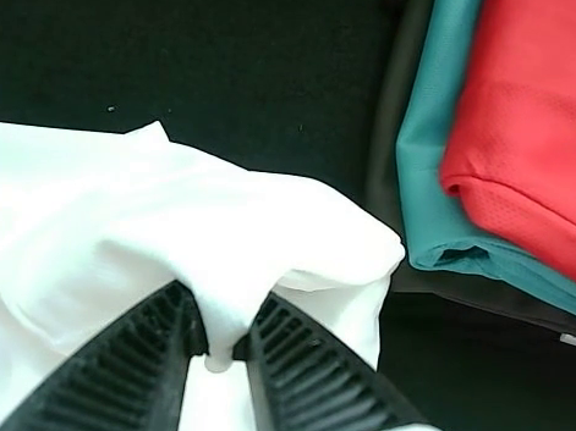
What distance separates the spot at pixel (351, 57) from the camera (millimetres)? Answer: around 236 mm
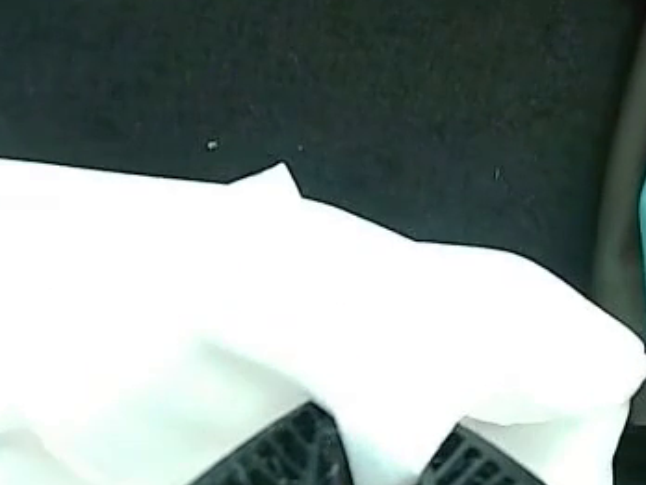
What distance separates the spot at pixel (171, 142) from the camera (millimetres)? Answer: around 232 mm
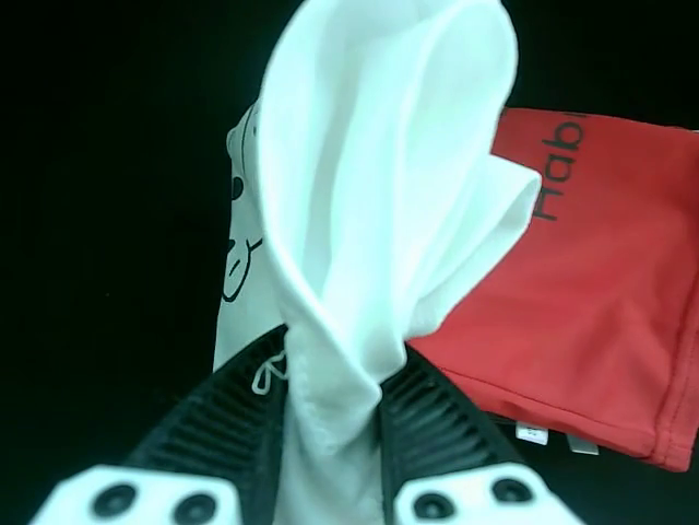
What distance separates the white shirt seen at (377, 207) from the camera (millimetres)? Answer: around 118 mm
